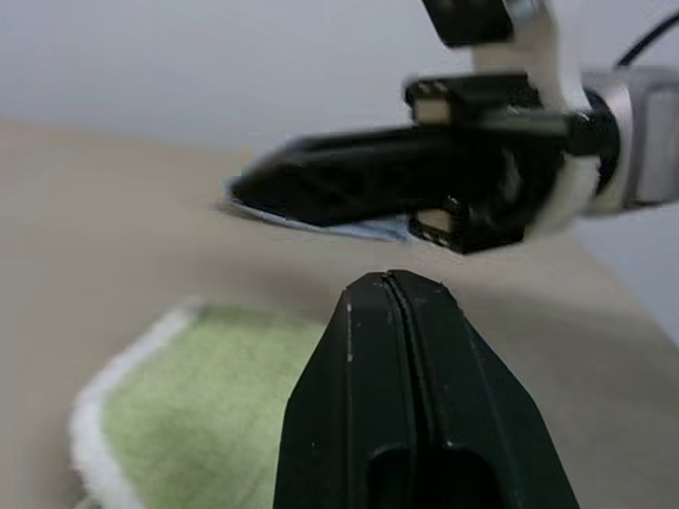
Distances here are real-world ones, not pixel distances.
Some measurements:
pixel (636, 456) to pixel (356, 305) dist ... 20 centimeters.
estimated depth of pixel (636, 456) ... 22 centimeters.
camera range to pixel (356, 305) ... 8 centimeters.
pixel (232, 508) depth value ... 16 centimeters.
pixel (586, 79) distance to camera ... 20 centimeters.
pixel (524, 4) camera distance ... 16 centimeters.
